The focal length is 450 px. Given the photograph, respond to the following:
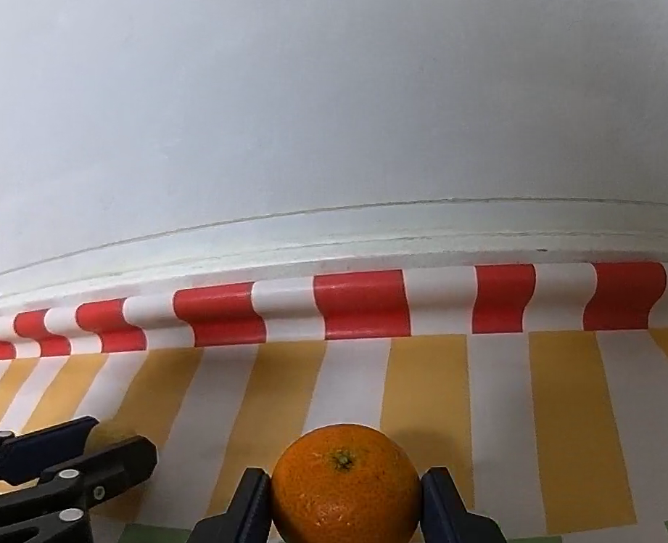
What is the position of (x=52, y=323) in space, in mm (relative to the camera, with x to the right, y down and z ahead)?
(-176, 24, 239)

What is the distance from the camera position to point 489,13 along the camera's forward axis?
160mm

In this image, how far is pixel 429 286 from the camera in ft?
0.666

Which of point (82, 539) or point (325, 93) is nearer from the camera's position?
point (82, 539)

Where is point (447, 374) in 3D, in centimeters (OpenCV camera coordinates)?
(5.2, 4.6, 19.6)

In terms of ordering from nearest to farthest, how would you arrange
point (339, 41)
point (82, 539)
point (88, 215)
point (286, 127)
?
point (82, 539) → point (339, 41) → point (286, 127) → point (88, 215)

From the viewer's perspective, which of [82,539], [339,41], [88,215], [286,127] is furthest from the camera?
[88,215]

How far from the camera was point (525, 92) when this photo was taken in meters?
0.176

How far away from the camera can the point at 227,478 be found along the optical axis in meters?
0.166

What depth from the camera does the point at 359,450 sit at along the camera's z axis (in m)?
0.104

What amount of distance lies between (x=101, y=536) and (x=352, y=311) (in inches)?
6.16

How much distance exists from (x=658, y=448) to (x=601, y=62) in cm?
17.0

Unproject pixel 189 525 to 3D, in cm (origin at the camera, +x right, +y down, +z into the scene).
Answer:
(-5.8, 9.7, 14.8)

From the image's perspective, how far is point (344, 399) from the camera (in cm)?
19.3

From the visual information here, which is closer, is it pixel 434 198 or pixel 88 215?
pixel 434 198

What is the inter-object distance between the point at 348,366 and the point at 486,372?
65 mm

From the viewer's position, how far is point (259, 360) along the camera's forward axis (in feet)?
0.739

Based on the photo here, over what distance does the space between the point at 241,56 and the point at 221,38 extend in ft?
0.044

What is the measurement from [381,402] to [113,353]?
17.3 centimetres

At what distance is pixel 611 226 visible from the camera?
0.197 meters

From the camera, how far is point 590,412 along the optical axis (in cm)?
16.3

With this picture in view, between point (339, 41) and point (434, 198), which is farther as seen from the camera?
point (434, 198)

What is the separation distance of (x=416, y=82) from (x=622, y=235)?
0.128m
